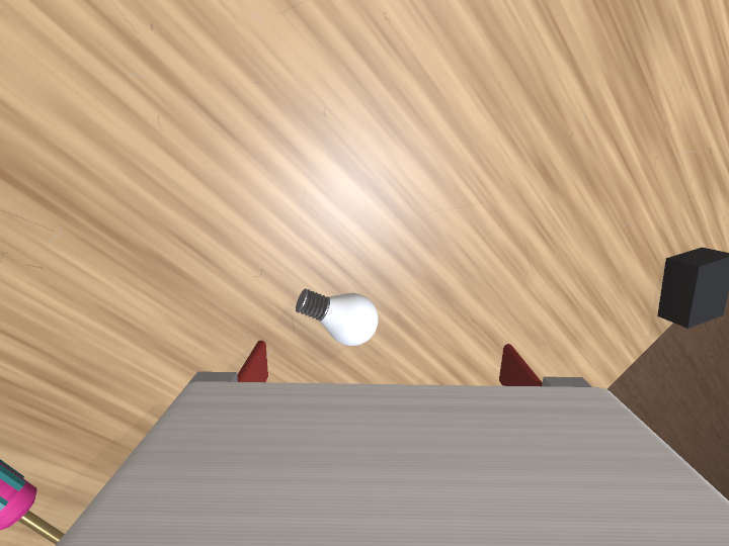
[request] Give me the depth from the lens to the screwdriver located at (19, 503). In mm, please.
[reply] 152
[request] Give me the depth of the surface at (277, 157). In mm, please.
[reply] 152
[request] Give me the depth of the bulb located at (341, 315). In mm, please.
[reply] 159
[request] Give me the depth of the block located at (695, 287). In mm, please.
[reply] 223
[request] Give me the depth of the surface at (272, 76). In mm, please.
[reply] 142
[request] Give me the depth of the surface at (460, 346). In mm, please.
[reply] 211
